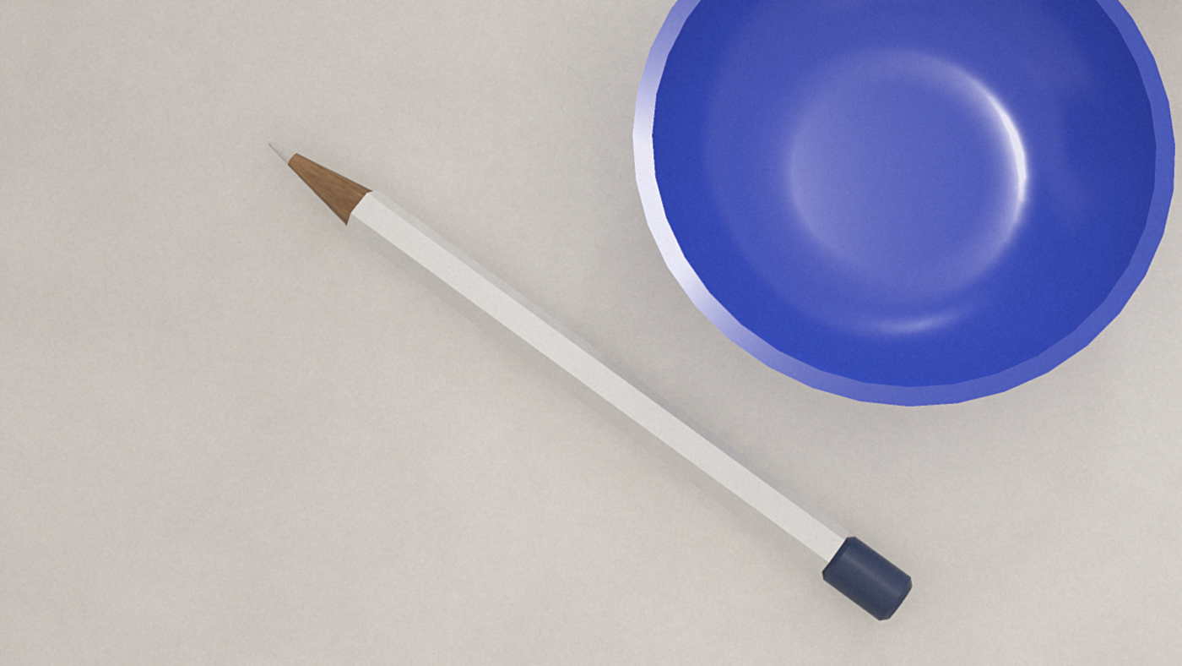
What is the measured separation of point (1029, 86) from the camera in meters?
0.311

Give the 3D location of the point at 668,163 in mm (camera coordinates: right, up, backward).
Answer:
(12, 27, -299)

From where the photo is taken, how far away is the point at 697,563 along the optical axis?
299 millimetres

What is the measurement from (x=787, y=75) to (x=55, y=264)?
0.414 feet

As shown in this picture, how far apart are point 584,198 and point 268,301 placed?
0.055 metres

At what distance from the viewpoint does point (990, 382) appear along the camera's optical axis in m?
0.284

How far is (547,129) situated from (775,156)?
0.039 meters

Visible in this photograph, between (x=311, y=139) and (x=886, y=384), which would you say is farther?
(x=311, y=139)

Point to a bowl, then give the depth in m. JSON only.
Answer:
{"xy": [905, 183], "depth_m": 0.309}

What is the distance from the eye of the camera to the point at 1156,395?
1.001 ft

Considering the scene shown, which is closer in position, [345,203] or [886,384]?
[886,384]

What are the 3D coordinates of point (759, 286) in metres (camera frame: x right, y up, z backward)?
(0.027, 0.007, -0.302)

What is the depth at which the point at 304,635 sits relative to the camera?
0.296 m

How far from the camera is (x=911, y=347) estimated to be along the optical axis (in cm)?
29.9

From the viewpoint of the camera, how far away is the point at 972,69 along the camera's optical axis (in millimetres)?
314

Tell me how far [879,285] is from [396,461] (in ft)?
0.275

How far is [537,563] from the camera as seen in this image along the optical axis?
11.77 inches
